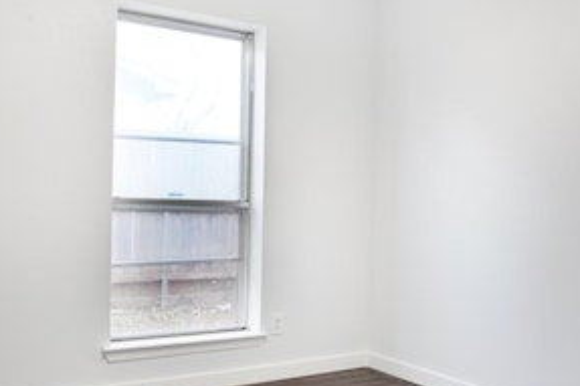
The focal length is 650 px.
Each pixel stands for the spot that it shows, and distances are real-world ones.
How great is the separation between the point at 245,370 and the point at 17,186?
1645mm

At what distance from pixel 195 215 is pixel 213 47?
994 millimetres

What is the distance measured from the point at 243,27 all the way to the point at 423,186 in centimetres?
143

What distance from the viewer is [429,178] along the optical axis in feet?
12.9

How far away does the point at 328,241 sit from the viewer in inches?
164

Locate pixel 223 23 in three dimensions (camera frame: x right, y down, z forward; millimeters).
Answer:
(-387, -973, 3786)

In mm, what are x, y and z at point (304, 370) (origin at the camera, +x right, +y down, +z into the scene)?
(85, 1105, 4015)

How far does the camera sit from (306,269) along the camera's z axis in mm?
4061

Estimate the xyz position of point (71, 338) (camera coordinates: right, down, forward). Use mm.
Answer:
(-1107, 739, 3253)

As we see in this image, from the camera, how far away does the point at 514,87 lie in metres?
3.44

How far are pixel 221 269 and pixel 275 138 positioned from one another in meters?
0.86

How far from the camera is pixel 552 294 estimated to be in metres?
3.19

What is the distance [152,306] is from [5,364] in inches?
32.9

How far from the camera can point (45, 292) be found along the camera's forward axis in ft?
10.5

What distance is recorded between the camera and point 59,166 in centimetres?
324

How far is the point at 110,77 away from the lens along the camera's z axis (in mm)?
3383

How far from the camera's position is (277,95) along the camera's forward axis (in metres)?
3.95

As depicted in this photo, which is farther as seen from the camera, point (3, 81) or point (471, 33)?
point (471, 33)

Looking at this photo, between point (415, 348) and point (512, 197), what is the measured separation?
1152 millimetres

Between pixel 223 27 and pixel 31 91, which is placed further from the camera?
pixel 223 27

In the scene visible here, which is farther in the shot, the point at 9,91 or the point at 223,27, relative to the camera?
the point at 223,27
